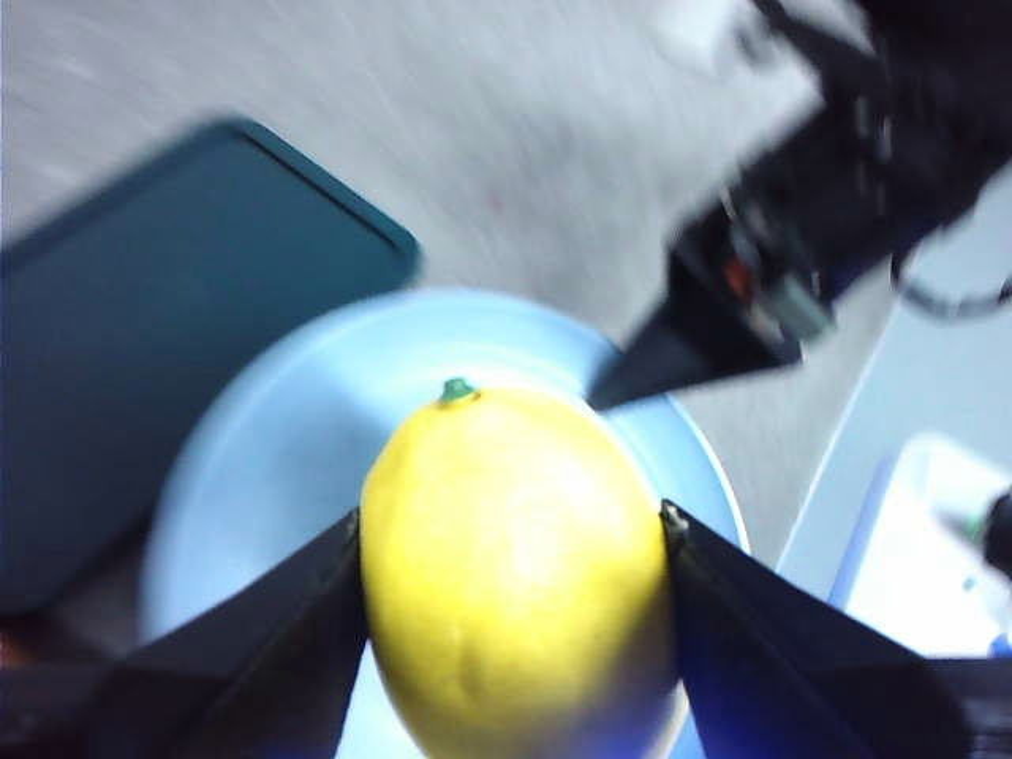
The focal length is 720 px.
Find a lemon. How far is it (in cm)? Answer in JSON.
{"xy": [514, 562], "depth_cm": 10.0}
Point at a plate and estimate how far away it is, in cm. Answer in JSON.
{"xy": [364, 372], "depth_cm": 28.1}
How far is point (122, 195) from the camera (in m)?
0.408
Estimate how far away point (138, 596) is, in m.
0.305
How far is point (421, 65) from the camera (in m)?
0.516
